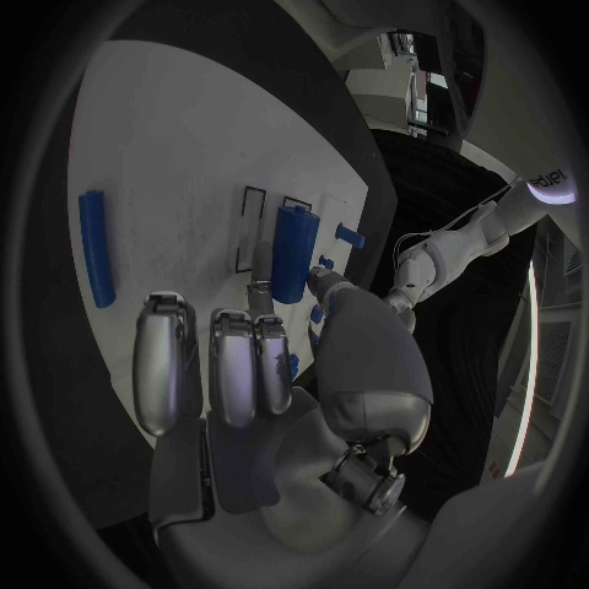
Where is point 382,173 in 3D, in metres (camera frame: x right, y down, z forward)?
(0.228, -0.241, 0.334)

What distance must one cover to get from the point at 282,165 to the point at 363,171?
0.686 feet

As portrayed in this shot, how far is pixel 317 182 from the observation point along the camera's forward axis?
0.175m

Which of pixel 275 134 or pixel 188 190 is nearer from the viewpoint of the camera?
pixel 188 190

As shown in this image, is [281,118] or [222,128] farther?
[281,118]

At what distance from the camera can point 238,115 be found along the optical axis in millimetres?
88

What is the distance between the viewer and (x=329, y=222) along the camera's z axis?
21.8 cm

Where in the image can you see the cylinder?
(291, 252)

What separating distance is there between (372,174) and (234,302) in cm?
33.8

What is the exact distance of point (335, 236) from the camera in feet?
0.804

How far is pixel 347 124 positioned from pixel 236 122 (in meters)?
0.176

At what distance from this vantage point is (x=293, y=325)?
0.262m

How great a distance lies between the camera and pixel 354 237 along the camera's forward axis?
0.224 m

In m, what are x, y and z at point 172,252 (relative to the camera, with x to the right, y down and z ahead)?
(-0.080, -0.022, 0.093)

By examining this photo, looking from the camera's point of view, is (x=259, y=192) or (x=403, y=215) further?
(x=403, y=215)

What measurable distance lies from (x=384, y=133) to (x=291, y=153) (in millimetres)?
1543

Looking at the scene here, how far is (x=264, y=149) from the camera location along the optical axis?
0.114 m

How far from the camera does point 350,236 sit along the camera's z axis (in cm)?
22.7
